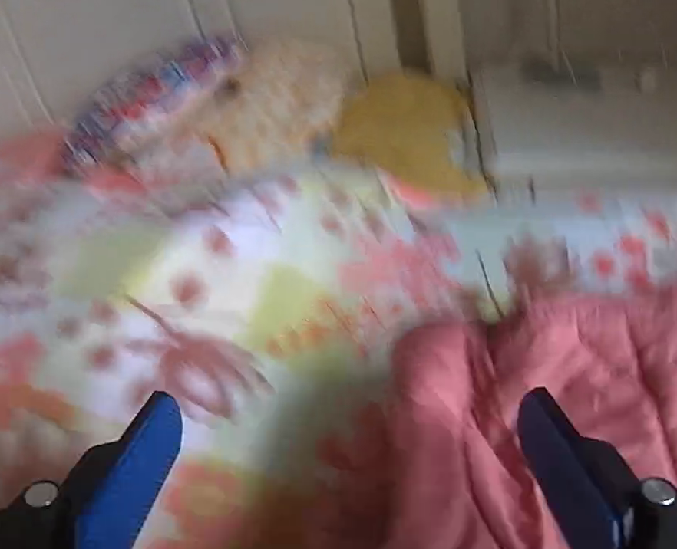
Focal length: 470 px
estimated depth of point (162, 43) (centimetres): 89.2
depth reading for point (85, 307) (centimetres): 22.2
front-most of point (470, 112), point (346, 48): point (470, 112)
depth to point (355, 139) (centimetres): 70.3
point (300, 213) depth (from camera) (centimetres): 27.6
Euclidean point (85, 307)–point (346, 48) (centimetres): 79.4
